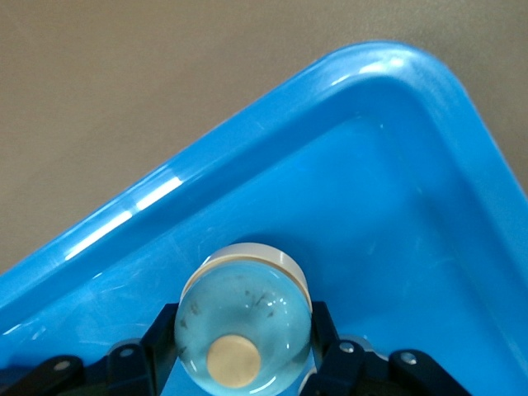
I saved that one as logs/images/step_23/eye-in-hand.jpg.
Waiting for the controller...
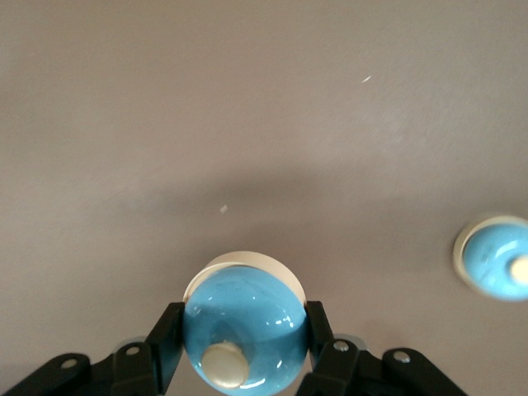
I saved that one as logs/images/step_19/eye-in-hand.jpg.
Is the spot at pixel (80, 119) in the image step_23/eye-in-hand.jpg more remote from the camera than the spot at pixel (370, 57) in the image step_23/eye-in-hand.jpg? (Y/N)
Y
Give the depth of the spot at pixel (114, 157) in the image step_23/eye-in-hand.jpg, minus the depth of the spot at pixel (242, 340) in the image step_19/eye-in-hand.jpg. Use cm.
4.6 centimeters
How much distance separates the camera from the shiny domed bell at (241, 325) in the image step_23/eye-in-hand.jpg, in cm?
11.4 centimeters
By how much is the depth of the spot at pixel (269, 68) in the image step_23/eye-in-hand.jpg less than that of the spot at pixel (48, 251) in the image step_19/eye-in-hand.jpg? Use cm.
18.5 centimeters
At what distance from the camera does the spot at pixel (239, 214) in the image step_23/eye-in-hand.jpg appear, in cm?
15.9 centimeters
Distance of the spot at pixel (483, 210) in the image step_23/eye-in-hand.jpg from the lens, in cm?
11.8 centimeters
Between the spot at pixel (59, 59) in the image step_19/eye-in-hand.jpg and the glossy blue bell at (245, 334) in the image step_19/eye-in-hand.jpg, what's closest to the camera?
The glossy blue bell at (245, 334) in the image step_19/eye-in-hand.jpg
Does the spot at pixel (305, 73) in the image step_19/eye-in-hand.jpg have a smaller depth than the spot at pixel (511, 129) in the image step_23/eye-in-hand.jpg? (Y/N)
N
